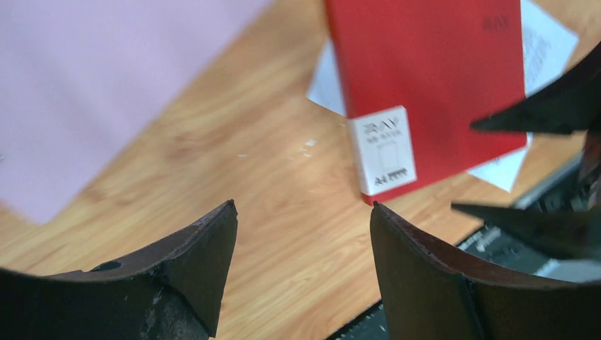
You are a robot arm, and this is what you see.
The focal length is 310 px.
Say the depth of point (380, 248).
around 12.8 centimetres

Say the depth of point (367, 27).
around 29.3 centimetres

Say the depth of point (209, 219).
around 11.6 centimetres

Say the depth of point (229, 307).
around 32.4 centimetres

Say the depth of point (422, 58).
around 31.4 centimetres

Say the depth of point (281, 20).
around 28.7 centimetres

